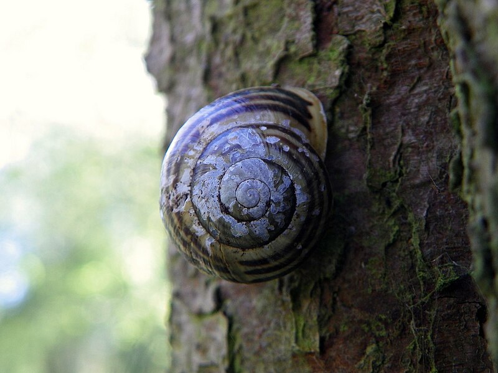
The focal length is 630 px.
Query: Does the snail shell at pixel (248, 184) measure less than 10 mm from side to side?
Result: No
